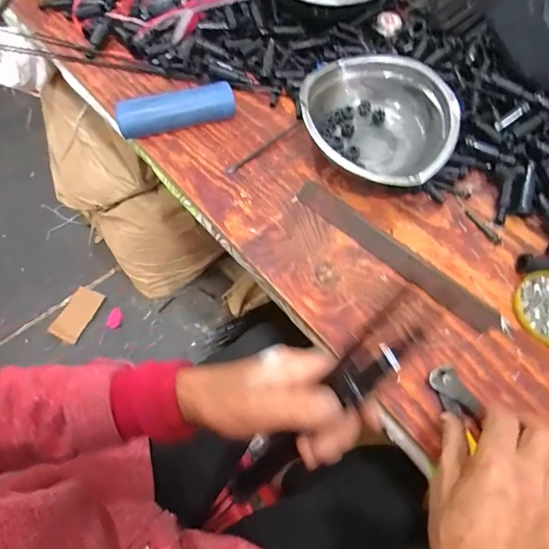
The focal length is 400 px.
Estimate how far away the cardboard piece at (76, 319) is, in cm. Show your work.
Opposite edges: (93, 290), (59, 339)
True size ≈ 18.6 cm
Size in the image = √((93 - 59)² + (339 - 290)²) = 60 px
Depth = focal length × true size / size in the image = 400 × 18.6 / 60 = 124.0 cm
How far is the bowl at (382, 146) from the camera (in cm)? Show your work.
Opposite edges: (302, 119), (460, 119)
True size ≈ 20.9 cm
Size in the image = 460 - 302 = 158 px
Depth = focal length × true size / size in the image = 400 × 20.9 / 158 = 52.9 cm
